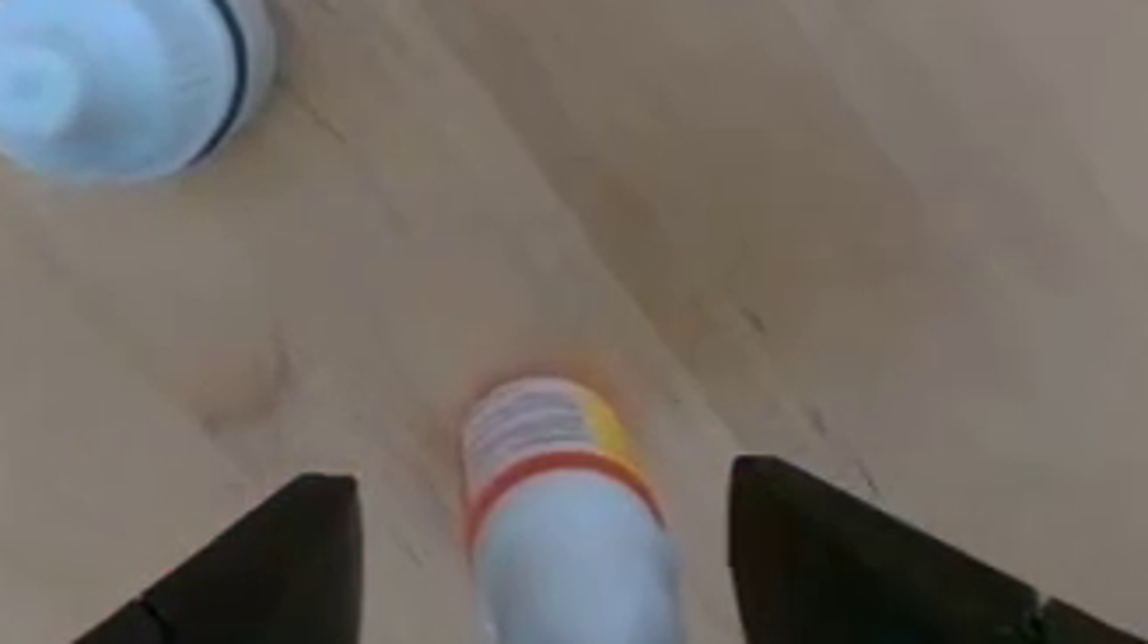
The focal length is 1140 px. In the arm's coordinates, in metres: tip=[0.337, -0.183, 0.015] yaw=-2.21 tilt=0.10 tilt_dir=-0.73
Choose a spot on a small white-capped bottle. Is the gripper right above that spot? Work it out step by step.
Small white-capped bottle: pixel (568, 544)
Where the gripper would land: (541, 496)
Gap right in the image ~ 0.001 m
Gap up in the image ~ 0.002 m
Image right, in the arm's axes = (cos(yaw), sin(yaw)) = (cos(-2.21), sin(-2.21)) = (-0.597, -0.803)
Image up, in the arm's axes = (-sin(yaw), cos(yaw)) = (0.803, -0.597)
Move = gap right * image right + gap up * image up = 0.001 * (-0.597, -0.803) + 0.002 * (0.803, -0.597) = (0.001, -0.002) m
Goal = tip + move = (0.337, -0.183) + (0.001, -0.002) = (0.338, -0.185) m
Distance to move = sqrt(0.001**2 + (-0.002)**2) = 0.002 m
Lined up (within 0.02 m)? 0.002 < 0.02, so yes
